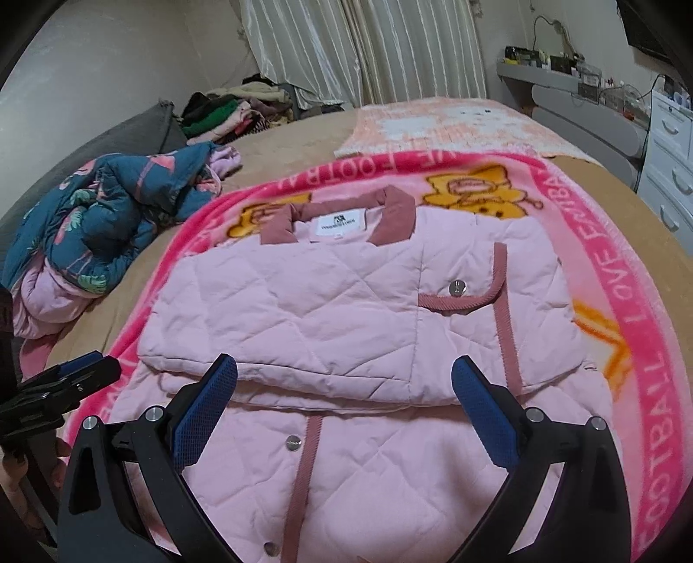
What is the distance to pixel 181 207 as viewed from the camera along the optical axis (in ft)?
2.29

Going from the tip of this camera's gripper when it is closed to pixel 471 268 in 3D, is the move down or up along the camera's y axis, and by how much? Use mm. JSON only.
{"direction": "up", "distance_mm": 50}

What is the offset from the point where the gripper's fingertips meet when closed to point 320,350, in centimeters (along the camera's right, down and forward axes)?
(-1.9, 1.1, 6.1)

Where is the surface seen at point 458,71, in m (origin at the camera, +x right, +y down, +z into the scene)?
(1.050, -1.970, 1.686)

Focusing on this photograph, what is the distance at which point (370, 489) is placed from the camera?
14.6cm

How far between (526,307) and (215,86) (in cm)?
304.9

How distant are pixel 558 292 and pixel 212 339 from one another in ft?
1.06

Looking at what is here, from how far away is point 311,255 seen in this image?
26.6 centimetres

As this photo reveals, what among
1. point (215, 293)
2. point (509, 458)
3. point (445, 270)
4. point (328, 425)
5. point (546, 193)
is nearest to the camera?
point (509, 458)

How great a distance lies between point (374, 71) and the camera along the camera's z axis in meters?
1.78

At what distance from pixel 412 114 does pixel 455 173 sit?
2.327 feet

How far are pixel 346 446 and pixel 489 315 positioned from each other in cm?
14.6

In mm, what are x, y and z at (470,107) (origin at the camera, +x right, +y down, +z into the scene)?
(580, -818, 921)

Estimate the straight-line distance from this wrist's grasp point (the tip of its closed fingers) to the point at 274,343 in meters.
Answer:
0.09

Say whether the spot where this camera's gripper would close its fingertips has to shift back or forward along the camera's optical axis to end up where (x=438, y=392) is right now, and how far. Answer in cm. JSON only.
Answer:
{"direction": "forward", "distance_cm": 2.7}

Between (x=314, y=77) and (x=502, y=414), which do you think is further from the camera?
(x=314, y=77)

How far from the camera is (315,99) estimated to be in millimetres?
2085

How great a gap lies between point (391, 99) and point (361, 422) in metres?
2.62

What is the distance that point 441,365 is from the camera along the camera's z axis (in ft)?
0.54

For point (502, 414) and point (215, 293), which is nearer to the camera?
point (502, 414)

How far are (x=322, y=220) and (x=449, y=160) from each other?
28.5 centimetres

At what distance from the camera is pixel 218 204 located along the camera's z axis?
24.00 inches

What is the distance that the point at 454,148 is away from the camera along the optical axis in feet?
1.87

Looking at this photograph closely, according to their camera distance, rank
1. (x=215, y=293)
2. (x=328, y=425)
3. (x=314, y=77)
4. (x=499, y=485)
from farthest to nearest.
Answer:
(x=314, y=77) → (x=215, y=293) → (x=328, y=425) → (x=499, y=485)

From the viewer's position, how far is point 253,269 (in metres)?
0.28

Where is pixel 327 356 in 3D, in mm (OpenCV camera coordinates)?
(-12, 52, 186)

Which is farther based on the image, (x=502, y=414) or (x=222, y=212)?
(x=222, y=212)
